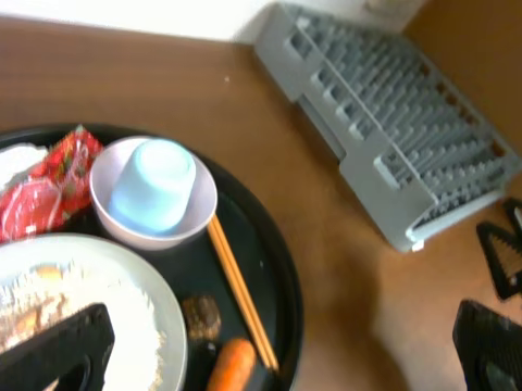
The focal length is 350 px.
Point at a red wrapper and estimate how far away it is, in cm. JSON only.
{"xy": [37, 205], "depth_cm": 30.7}
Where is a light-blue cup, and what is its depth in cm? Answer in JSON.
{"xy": [150, 193], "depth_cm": 30.4}
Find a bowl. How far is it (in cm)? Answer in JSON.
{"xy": [109, 163], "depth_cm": 33.9}
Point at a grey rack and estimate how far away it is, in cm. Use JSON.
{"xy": [431, 164], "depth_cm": 63.9}
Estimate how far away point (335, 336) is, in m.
0.41
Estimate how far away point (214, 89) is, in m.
0.57
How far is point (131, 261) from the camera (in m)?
0.32
